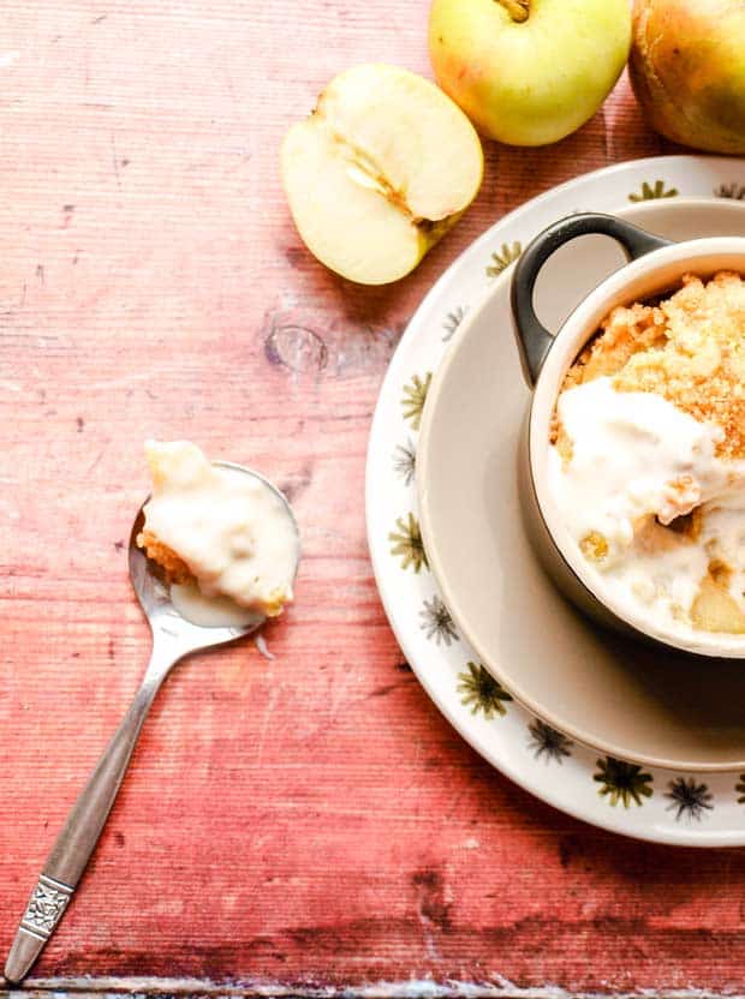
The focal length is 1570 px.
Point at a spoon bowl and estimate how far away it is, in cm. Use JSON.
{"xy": [161, 588], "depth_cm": 50.4}
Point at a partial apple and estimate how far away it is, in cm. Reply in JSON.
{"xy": [380, 172], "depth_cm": 49.3}
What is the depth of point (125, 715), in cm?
50.2
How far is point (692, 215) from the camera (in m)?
0.470
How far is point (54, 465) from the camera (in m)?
0.511
